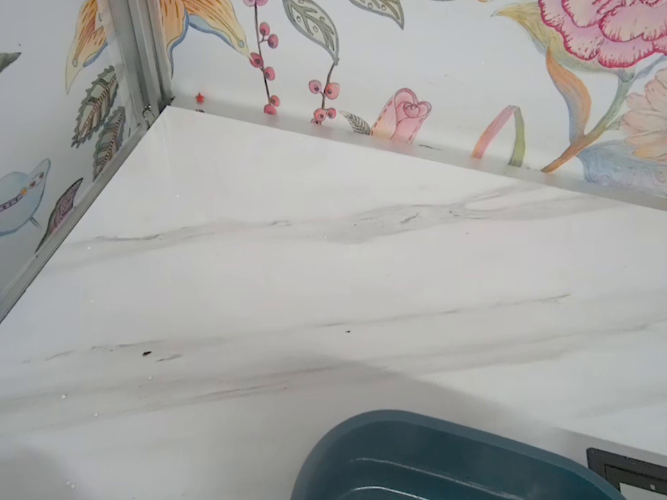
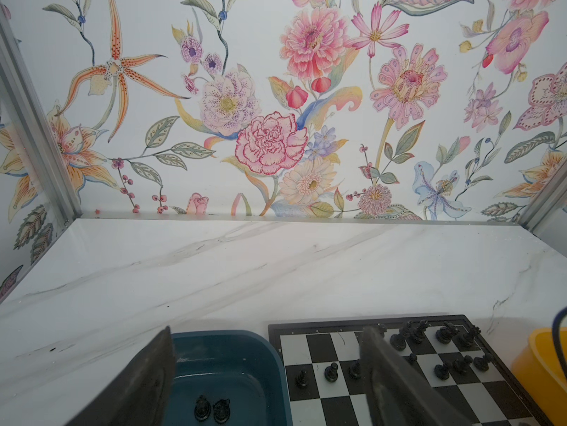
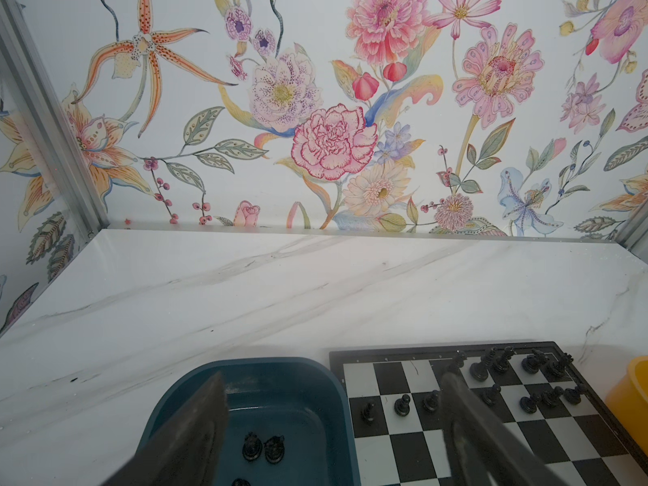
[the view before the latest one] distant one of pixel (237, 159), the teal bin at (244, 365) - Pixel (237, 159).
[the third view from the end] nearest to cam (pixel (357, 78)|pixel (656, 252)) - Pixel (656, 252).
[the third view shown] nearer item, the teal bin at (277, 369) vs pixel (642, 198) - The teal bin at (277, 369).
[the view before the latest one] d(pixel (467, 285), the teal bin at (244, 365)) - 44.9 cm.
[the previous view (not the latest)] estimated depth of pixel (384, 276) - 47.6 cm.
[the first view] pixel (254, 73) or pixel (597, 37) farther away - Pixel (254, 73).
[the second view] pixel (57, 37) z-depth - 36.0 cm.
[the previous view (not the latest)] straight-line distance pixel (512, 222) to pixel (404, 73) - 57.4 cm.
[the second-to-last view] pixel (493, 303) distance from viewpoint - 46.2 cm.
